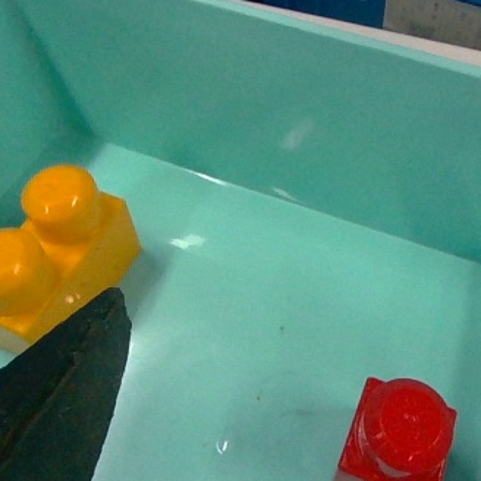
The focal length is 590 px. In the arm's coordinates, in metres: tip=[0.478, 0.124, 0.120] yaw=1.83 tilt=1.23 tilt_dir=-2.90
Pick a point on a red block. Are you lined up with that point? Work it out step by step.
Red block: pixel (396, 443)
Spot straight below the gripper: (335, 471)
Offset right in the picture ≈ 0.016 m
Offset up in the picture ≈ 0.003 m
Picture right, in the arm's axes = (cos(yaw), sin(yaw)) = (cos(1.83), sin(1.83)) = (-0.256, 0.967)
Picture up, in the arm's axes = (-sin(yaw), cos(yaw)) = (-0.967, -0.256)
Move = offset right * picture right + offset up * picture up = 0.016 * (-0.256, 0.967) + 0.003 * (-0.967, -0.256) = (-0.007, 0.015) m
Goal = tip + move = (0.478, 0.124) + (-0.007, 0.015) = (0.471, 0.139) m
Distance to move = sqrt((-0.007)^2 + 0.015^2) = 0.017 m
Lined up (within 0.02 m)? 0.017 < 0.02, so yes
